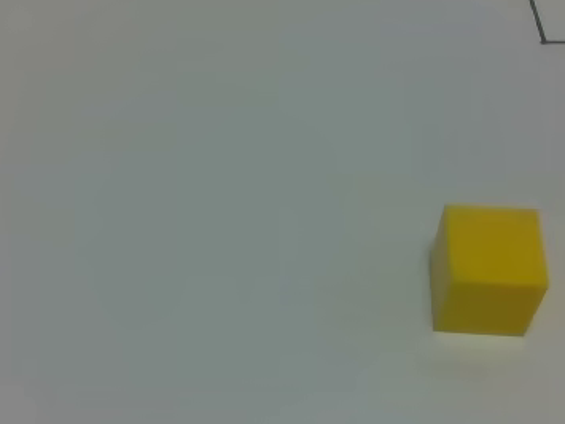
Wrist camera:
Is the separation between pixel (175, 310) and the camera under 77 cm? yep
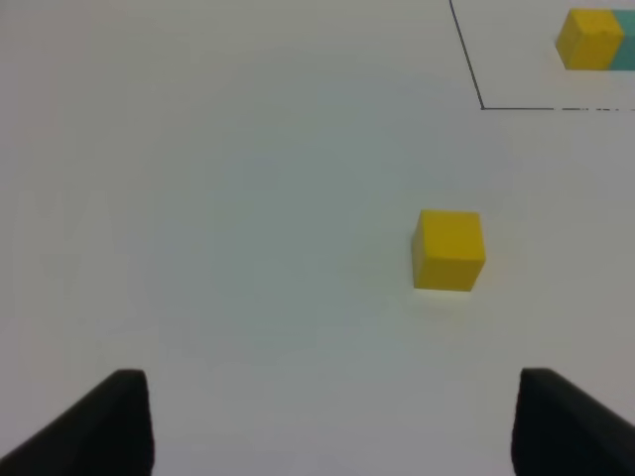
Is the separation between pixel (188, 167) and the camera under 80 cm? yep
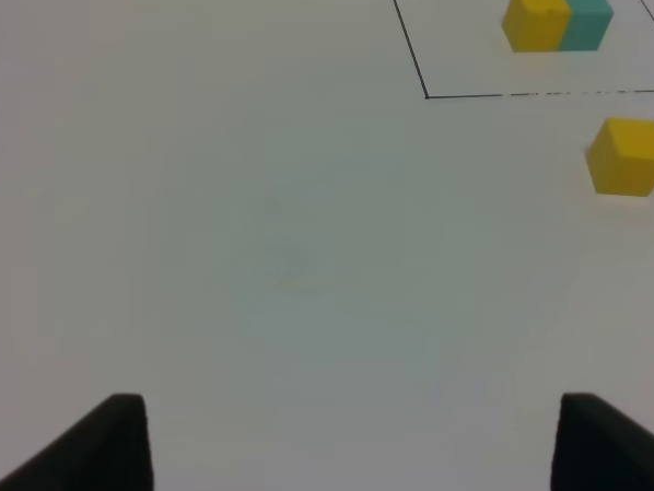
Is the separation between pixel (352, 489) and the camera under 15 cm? nope
